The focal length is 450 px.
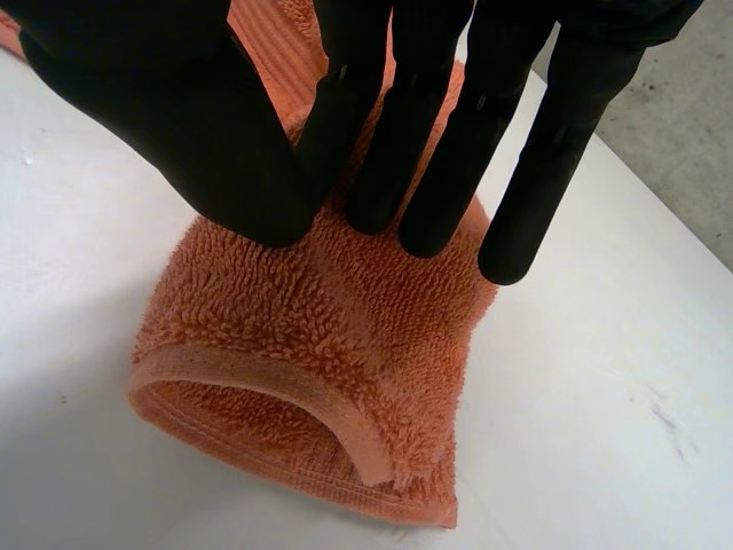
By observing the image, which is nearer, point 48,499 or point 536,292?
point 48,499

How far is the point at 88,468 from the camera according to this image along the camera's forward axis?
122 millimetres

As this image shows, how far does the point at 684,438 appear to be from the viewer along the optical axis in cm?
26.9

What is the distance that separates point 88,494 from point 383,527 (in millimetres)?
92

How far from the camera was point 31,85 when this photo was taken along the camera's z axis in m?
0.186

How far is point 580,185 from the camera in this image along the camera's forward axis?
1.404ft

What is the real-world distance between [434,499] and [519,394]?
94 mm

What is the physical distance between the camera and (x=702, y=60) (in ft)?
1.604

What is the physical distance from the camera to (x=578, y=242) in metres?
0.348

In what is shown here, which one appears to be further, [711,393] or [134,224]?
[711,393]

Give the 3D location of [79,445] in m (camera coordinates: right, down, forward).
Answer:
(-0.078, 0.048, 0.124)

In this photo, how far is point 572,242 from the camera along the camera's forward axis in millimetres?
342

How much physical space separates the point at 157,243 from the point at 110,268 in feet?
0.067

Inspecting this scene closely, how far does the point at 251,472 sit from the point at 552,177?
121 millimetres

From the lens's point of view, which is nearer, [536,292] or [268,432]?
[268,432]

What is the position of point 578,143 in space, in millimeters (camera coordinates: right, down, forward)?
(56, -33, 115)

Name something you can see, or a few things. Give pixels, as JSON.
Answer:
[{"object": "towel", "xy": [310, 332]}]

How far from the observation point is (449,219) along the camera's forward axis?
128mm
